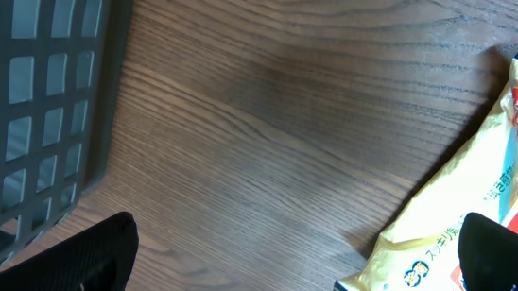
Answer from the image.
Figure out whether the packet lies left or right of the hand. right
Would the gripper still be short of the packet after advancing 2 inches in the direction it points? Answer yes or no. yes
